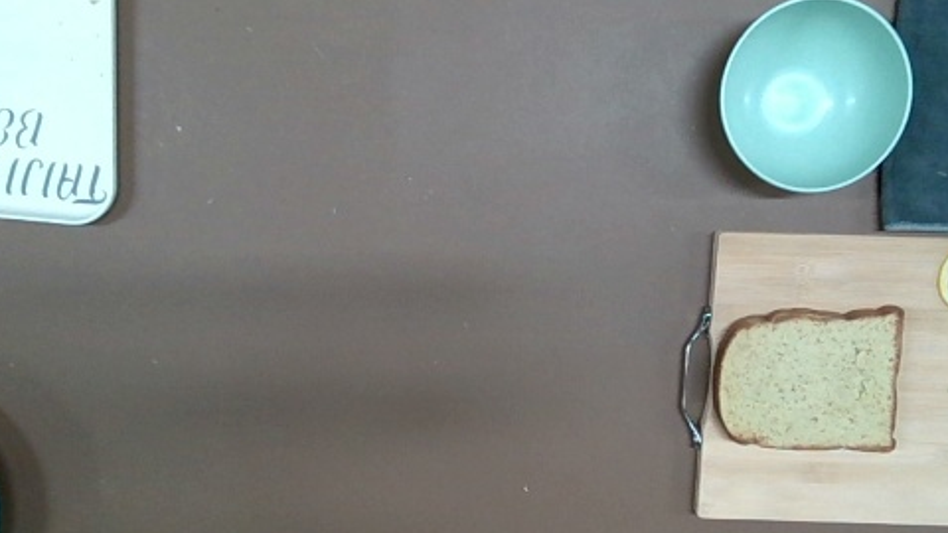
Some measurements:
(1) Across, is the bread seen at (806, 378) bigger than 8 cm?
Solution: yes
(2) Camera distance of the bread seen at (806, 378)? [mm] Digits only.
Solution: 604
